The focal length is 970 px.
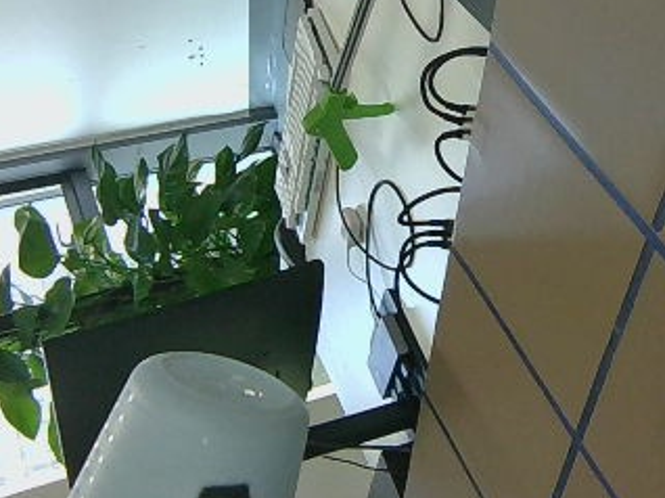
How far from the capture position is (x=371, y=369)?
4.768 feet

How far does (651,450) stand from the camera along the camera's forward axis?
2.318ft

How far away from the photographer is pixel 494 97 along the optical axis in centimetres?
80.0

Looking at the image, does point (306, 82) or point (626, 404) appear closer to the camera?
point (626, 404)

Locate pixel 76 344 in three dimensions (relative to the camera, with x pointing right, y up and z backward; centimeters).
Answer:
(-26.7, -9.8, -109.2)

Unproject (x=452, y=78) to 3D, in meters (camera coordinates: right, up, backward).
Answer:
(0.121, 0.173, -0.974)

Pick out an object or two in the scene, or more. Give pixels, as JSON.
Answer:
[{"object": "leafy green potted plant", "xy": [153, 243]}]

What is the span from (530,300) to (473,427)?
9.11 inches

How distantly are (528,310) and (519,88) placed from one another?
0.653ft

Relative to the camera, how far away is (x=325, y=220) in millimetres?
1583

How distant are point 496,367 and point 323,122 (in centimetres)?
38.9

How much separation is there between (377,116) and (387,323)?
30.7cm

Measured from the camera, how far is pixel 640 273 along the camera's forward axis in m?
0.662

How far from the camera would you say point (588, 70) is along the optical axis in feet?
2.164

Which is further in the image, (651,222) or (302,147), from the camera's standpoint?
(302,147)

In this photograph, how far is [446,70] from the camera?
0.998 m

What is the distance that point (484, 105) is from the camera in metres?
0.821

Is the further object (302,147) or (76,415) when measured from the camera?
(302,147)
